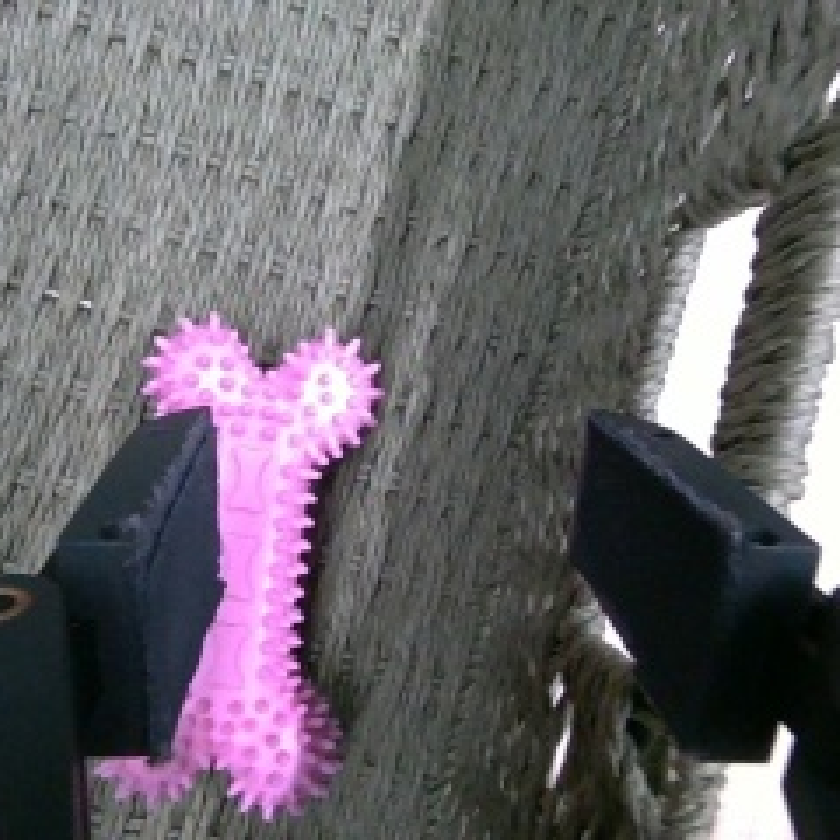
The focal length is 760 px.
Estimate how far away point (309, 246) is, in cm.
21.3
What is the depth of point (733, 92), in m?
0.14
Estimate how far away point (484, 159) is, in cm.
21.8
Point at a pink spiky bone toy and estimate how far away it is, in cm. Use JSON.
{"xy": [267, 579], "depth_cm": 17.9}
